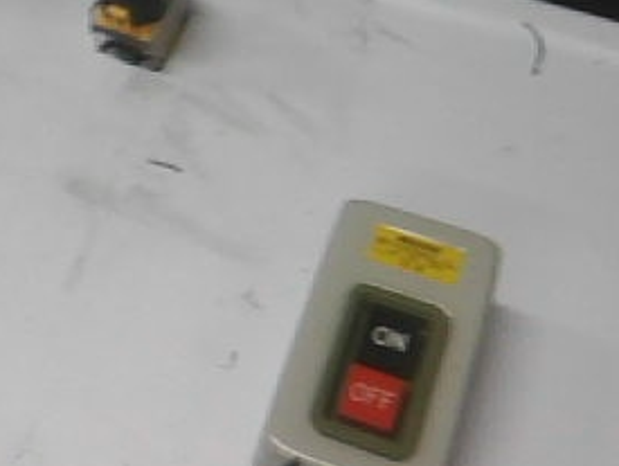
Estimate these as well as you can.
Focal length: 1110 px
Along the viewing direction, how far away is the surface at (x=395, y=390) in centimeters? 33.2 cm
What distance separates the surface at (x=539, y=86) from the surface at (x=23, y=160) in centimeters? 20.9 cm
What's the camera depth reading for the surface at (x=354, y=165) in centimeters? 43.5 cm
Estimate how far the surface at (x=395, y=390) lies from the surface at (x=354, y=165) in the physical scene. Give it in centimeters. 12.7 cm
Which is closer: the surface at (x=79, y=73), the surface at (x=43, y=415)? the surface at (x=43, y=415)
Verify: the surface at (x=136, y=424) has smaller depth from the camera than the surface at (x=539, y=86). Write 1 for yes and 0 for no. 1
